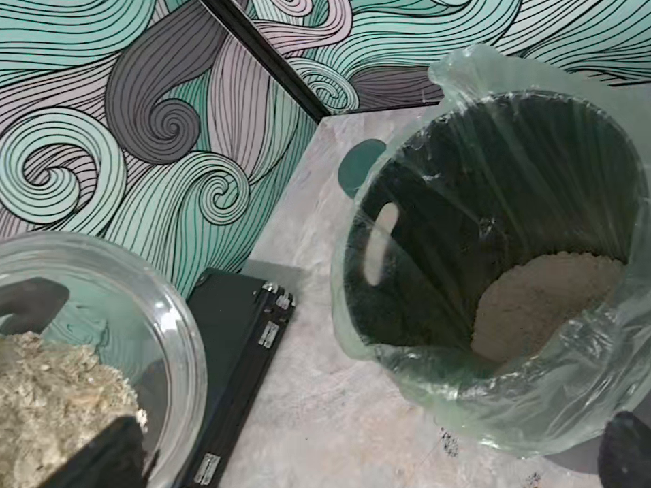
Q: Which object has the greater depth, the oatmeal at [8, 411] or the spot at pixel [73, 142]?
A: the spot at pixel [73, 142]
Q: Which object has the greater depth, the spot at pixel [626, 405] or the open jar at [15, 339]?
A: the spot at pixel [626, 405]
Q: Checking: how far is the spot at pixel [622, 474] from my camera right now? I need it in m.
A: 0.091 m
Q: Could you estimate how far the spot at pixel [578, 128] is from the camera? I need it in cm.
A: 29.2 cm
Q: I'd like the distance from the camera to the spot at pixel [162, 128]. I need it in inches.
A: 30.9 in
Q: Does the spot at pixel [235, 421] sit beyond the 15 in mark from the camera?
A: yes
